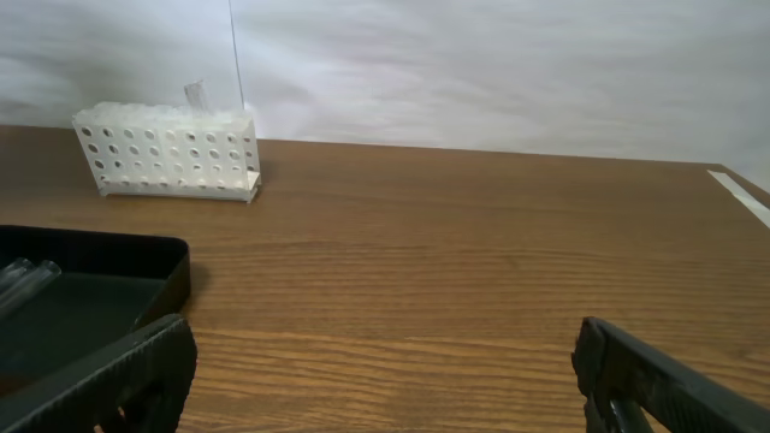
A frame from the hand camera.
> need to line the fingers up with the black tray at (122, 284), which way, left or right?
Left.
> Along the direction of approach, how far does the white perforated plastic rack at (164, 150) lie ahead of the tips?
Approx. 34.1 centimeters.
> Would the gripper still be short of the black tray at (122, 284) after advancing 40 centimeters in the direction it points? (Y/N)
N.
> Must the end effector translate rightward to align with the white perforated plastic rack at (164, 150)? (Y/N)
N.
